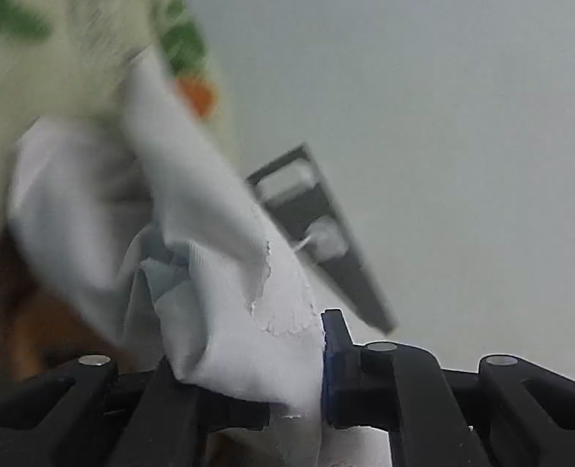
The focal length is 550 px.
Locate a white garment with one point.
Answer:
(212, 259)

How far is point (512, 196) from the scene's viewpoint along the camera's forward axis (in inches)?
24.51

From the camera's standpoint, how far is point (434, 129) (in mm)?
664

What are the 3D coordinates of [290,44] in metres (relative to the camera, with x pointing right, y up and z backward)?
(0.003, 0.266, -0.747)

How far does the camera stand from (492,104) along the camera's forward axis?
0.641 metres

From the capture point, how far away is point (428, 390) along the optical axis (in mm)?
89

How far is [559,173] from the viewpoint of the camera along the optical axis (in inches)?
23.81

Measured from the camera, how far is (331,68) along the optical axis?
0.722 metres

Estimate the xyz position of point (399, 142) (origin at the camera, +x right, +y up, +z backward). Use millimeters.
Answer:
(141, 114, -678)

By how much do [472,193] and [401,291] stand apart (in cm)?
14.7

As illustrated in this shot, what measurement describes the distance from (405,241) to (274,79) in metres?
0.291

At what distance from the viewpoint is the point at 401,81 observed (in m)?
0.685

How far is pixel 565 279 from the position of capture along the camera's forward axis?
23.24 inches

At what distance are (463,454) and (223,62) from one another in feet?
2.547

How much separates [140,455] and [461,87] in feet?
2.202
